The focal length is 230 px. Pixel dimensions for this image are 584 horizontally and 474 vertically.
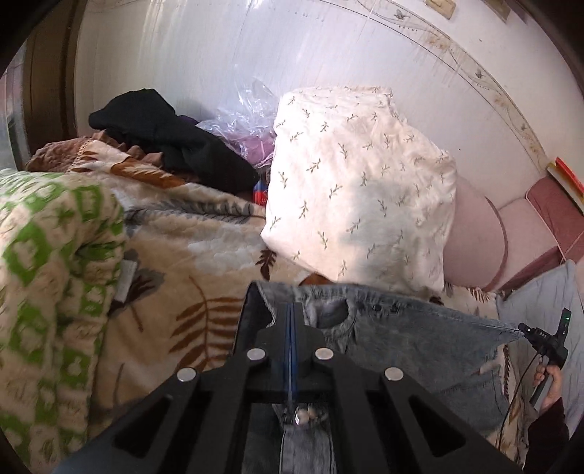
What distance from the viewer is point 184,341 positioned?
233 mm

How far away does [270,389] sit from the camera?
2.52 inches

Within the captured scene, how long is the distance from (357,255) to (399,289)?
0.141 meters

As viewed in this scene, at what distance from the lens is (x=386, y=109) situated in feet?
1.202

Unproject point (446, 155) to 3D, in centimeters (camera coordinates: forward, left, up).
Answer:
(33.0, -31.2, 18.8)

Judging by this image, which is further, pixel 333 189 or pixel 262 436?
pixel 333 189

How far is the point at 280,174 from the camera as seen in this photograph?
319mm

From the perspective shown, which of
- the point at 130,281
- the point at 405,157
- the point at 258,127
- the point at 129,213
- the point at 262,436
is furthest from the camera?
the point at 258,127

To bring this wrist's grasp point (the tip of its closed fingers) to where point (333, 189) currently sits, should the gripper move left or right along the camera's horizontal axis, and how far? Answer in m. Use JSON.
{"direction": "right", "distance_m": 0.065}

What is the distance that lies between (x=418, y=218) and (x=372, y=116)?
0.635 ft

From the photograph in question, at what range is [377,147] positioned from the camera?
321 mm

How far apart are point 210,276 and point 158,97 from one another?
1.446ft

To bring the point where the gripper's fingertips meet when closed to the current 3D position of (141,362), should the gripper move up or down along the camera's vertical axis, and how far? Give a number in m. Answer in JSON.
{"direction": "down", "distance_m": 0.093}

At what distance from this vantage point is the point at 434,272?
1.162ft

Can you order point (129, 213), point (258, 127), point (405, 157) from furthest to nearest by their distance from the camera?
point (258, 127), point (405, 157), point (129, 213)

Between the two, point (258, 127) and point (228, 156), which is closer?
point (228, 156)

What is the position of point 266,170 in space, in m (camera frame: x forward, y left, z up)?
(0.400, 0.041, 0.149)

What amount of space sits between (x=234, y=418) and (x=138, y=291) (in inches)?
10.58

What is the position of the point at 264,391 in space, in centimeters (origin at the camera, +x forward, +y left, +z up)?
(6.4, 0.8, -4.7)

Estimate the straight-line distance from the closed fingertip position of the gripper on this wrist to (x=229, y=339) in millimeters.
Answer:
163

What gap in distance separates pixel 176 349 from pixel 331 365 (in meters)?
0.225

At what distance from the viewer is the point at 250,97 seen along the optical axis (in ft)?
1.474

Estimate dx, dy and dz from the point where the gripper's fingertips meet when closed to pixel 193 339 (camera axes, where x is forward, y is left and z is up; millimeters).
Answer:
(108, 114, -73)

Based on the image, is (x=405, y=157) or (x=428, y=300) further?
(x=428, y=300)

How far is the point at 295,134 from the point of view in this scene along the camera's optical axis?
0.314 metres

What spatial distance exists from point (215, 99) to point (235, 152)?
335 millimetres

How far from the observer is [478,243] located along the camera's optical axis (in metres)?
0.444
